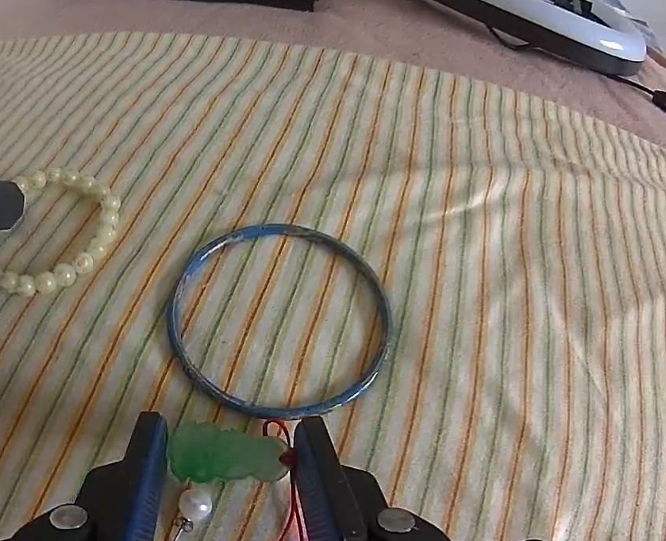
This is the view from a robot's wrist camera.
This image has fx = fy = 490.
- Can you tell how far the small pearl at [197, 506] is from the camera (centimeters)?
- approximately 11.3 cm
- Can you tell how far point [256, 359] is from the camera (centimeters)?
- approximately 14.2 cm
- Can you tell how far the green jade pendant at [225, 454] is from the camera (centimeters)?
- approximately 11.5 cm
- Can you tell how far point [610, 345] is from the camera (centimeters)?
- approximately 16.6 cm
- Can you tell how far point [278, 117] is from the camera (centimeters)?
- approximately 21.3 cm
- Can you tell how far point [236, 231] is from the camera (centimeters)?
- approximately 16.8 cm
